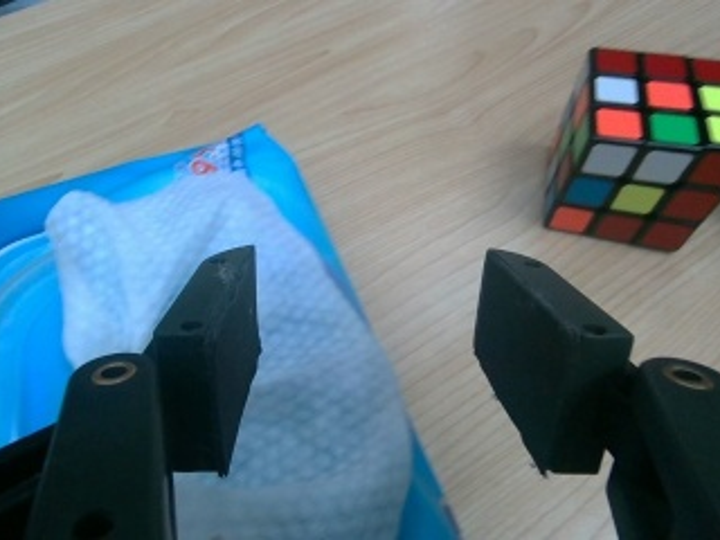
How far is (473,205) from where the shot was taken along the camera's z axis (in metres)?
0.24

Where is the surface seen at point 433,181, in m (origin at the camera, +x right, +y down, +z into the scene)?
(0.036, -0.045, 0.248)

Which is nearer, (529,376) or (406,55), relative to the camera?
(529,376)

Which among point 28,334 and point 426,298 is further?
point 426,298

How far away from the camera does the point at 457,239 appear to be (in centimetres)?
22.8

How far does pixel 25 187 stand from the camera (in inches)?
9.89

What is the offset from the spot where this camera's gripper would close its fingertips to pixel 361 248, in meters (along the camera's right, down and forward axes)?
(-0.001, -0.017, 0.112)

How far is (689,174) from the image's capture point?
187mm

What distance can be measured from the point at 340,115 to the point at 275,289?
0.17 m

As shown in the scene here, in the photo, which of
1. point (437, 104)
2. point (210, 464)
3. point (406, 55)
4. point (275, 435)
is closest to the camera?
point (210, 464)

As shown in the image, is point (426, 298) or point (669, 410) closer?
point (669, 410)

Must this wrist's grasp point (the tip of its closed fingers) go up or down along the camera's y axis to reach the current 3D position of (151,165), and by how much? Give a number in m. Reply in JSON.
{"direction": "up", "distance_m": 0.043}

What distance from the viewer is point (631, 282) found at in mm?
215

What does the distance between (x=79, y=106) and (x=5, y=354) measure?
0.23 metres

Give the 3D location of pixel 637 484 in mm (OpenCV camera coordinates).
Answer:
(38, 29, 69)

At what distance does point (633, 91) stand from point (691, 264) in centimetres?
8.0

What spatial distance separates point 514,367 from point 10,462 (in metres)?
0.08

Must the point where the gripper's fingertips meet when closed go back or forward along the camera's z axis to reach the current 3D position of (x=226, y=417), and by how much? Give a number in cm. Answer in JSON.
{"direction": "back", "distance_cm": 4.2}

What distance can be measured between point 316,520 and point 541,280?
0.07m

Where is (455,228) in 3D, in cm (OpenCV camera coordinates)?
(4.4, -1.9, 23.1)

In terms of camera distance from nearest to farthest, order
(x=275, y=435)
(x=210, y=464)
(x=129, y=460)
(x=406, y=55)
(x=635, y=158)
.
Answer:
(x=129, y=460), (x=210, y=464), (x=275, y=435), (x=635, y=158), (x=406, y=55)

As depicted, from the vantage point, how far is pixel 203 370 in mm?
68

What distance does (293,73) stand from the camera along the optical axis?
11.75 inches

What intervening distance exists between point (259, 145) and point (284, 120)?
0.12m

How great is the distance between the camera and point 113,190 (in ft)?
0.50

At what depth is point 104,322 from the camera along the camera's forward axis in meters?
0.11

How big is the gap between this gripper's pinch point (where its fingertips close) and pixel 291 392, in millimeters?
29
